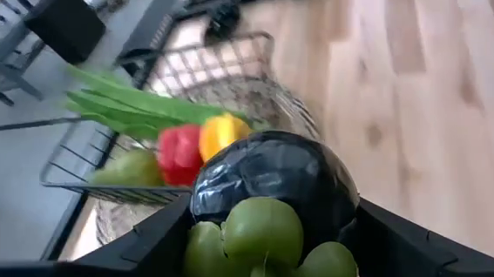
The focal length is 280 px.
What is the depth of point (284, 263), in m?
0.07
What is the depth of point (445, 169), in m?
0.31
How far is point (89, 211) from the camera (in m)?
0.49
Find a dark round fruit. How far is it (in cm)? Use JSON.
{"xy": [274, 188], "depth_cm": 7.9}
